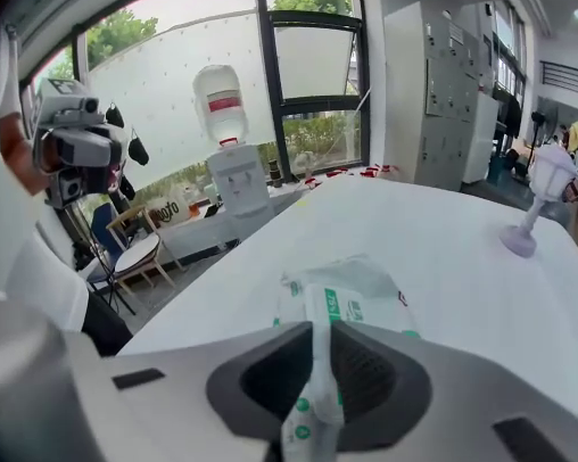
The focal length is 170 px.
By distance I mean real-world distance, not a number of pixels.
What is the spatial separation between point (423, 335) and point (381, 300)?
0.188 feet

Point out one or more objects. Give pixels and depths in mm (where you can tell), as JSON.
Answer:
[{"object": "white desk", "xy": [451, 261], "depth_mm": 171}, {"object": "pale purple goblet", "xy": [535, 208]}]

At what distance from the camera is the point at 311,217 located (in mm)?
336

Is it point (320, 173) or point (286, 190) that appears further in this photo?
point (320, 173)

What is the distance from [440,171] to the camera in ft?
3.777

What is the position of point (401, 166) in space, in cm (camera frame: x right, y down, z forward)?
(97.7, -58.9, 126.3)

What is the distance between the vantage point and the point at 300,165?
142.8 centimetres

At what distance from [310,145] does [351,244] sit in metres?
1.687

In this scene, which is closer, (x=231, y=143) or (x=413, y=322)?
(x=413, y=322)

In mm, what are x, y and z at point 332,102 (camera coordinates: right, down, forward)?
(372, -1231, 1377)

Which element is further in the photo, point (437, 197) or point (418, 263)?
point (437, 197)

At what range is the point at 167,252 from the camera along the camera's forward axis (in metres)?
1.403

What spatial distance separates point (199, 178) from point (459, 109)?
247.7 cm

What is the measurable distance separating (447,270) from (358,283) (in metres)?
0.140

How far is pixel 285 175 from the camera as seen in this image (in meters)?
1.618

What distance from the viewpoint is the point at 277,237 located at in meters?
0.305

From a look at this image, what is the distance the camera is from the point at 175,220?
1401mm

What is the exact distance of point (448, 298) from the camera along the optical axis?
135mm
